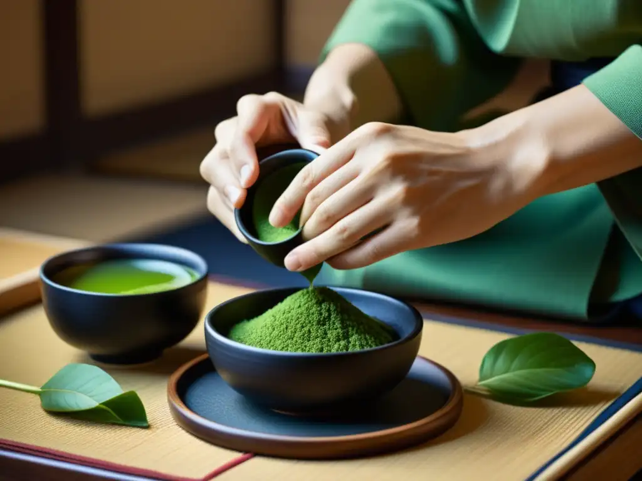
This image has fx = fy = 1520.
What is the distance between the round wooden tray @ <316, 436> and the bowl rim @ <313, 355>, measured point to point?
A. 55 millimeters
B. 34 millimeters
C. 13 millimeters
D. 21 millimeters

A

If I set the round wooden tray @ <316, 436> beside the bowl rim @ <313, 355>, which one is bigger?
A. the bowl rim
B. the round wooden tray

B

The round wooden tray @ <316, 436> — depth?
A. 196 millimeters
B. 913 millimeters
C. 423 millimeters
D. 91 millimeters

B

